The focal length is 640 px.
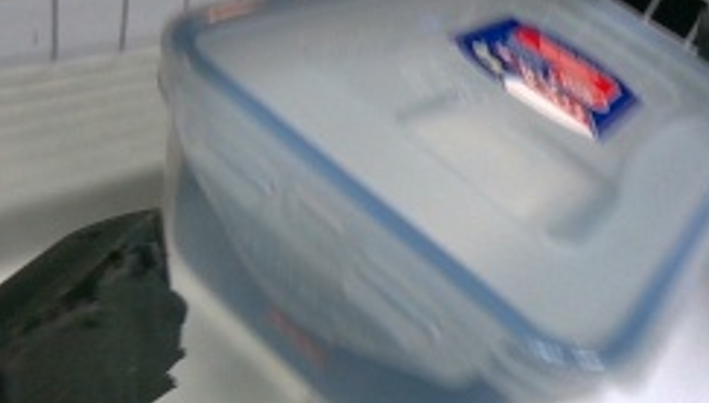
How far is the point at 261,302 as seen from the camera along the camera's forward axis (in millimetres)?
160

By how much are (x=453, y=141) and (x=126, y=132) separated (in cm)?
12.2

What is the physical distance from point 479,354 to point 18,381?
3.23 inches

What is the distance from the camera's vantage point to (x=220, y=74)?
0.460 ft

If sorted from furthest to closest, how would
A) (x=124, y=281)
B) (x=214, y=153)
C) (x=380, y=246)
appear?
(x=214, y=153) > (x=380, y=246) > (x=124, y=281)

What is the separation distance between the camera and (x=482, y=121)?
16.3 cm

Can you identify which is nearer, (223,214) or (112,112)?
(223,214)

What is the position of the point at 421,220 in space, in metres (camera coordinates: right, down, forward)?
(0.014, 0.004, 0.127)

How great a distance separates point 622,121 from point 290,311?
0.114 m

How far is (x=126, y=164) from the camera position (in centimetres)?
21.0

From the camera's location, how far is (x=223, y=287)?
0.170 m

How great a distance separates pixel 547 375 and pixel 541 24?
0.464ft

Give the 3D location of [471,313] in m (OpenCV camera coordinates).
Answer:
(0.022, 0.021, 0.117)

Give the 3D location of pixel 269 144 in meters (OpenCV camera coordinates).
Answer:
(-0.017, -0.012, 0.134)

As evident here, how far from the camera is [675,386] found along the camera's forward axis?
0.728ft

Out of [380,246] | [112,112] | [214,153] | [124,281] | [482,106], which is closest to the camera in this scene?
[124,281]

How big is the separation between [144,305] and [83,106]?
16.5cm

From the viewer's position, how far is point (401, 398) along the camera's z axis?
0.460 feet

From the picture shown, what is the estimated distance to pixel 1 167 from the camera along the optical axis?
0.194 meters

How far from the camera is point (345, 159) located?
13.4 centimetres

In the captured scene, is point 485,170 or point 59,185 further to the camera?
point 59,185

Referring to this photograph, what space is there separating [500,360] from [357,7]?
0.370 feet

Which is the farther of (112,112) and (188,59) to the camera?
(112,112)
